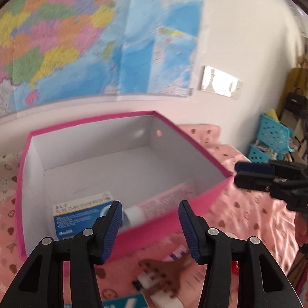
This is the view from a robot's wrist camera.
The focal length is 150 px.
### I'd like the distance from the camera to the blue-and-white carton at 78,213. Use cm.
19 cm

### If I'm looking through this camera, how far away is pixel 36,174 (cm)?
21 cm

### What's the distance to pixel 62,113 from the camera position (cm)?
27 cm

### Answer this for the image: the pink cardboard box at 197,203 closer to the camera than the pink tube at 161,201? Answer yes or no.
yes

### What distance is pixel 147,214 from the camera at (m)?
0.21 m

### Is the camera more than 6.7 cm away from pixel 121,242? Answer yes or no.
yes

